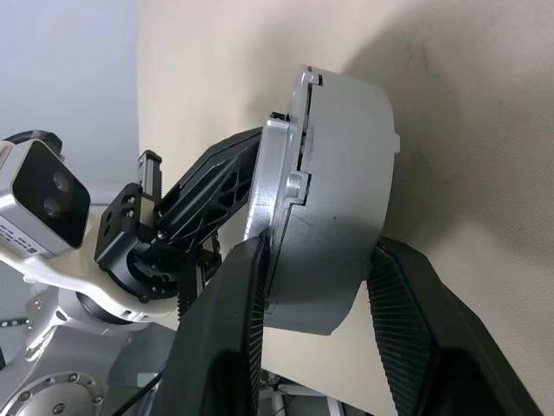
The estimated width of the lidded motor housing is 0.036 meters.
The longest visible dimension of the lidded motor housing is 0.073 meters.
